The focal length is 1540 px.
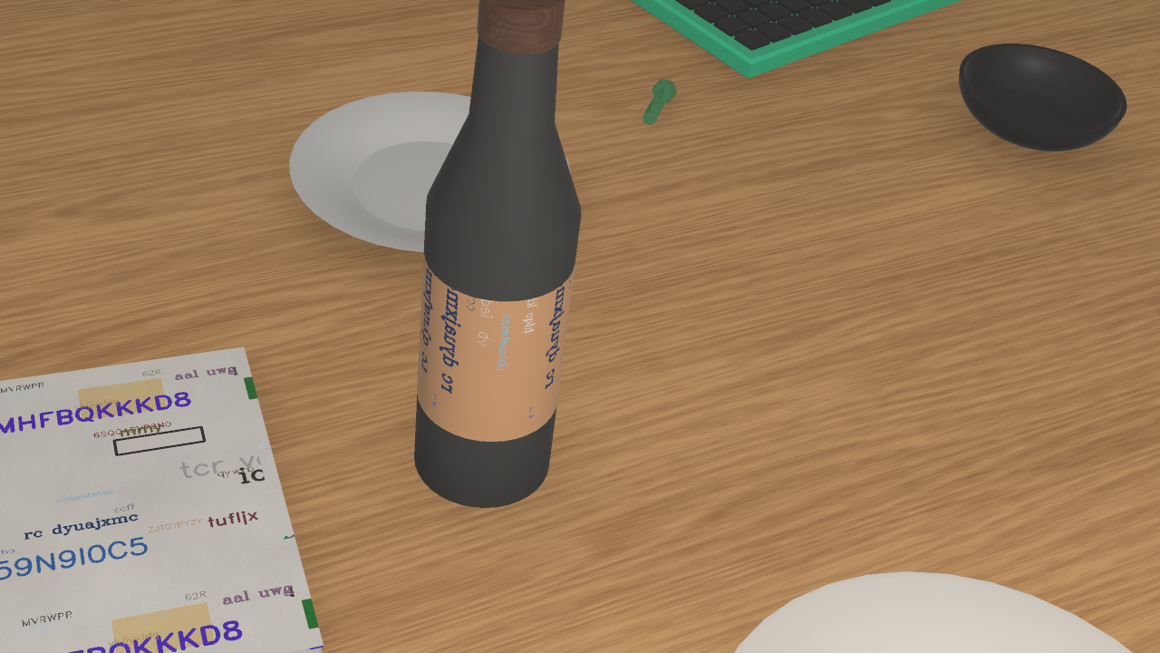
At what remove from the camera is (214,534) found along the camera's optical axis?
622 millimetres

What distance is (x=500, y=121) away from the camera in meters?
0.552

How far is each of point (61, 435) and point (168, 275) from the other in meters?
0.126

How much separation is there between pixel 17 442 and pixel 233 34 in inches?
14.35

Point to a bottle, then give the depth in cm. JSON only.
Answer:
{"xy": [497, 271], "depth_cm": 57.7}

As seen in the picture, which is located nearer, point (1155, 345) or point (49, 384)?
point (49, 384)

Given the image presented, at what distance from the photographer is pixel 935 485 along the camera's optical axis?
0.700 meters

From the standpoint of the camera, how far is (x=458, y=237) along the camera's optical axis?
0.574m

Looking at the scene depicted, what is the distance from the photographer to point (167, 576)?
0.603 meters

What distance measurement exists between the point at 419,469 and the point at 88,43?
0.398 metres

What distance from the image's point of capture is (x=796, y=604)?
61.5cm

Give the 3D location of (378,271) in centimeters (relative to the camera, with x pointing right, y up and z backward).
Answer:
(-10.2, 2.8, -77.5)

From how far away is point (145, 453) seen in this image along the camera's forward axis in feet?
2.138

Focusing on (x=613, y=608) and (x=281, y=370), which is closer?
(x=613, y=608)

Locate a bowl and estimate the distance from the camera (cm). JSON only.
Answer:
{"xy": [1039, 96], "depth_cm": 96.6}

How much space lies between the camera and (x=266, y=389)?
0.702m

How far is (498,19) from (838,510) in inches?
11.03

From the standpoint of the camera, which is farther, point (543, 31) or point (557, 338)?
point (557, 338)

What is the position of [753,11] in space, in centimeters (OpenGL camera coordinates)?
(11.1, 20.2, -98.9)
